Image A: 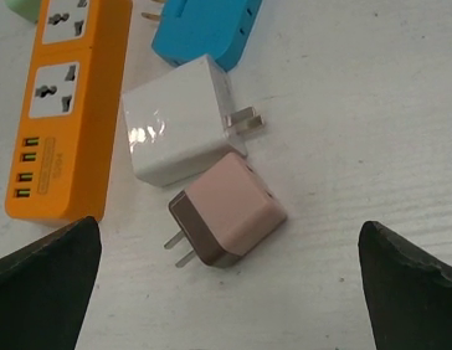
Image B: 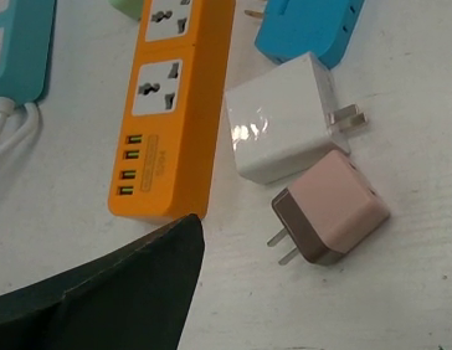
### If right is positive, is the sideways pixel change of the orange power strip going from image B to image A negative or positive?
negative

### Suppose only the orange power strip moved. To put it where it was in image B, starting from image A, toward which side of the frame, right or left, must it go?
right

